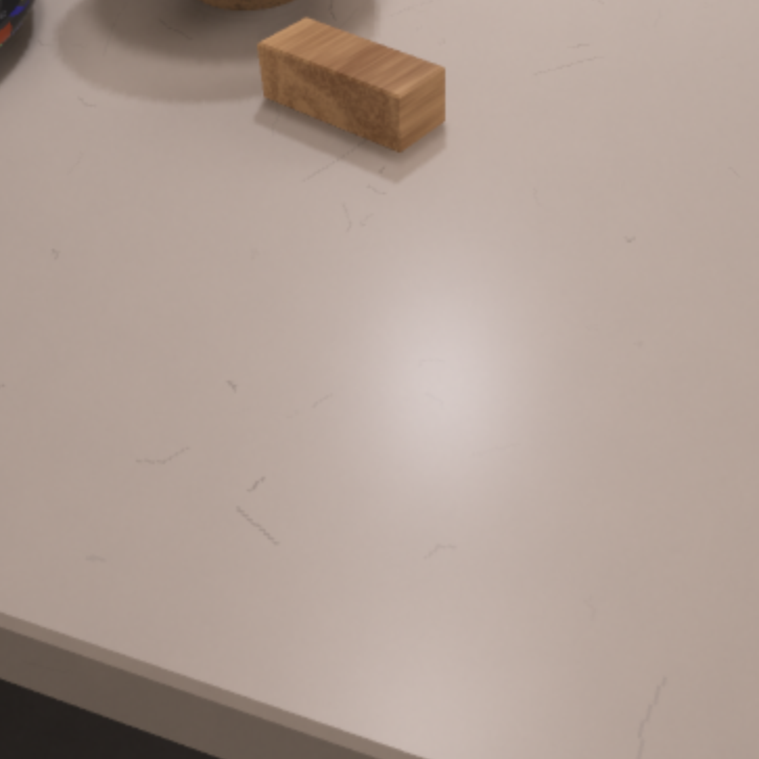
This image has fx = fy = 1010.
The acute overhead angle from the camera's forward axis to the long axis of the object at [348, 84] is 49 degrees.
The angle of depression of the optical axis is 44 degrees.
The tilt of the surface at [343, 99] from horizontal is 90 degrees.
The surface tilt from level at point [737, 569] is 0 degrees.
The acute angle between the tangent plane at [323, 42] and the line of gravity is 90 degrees.
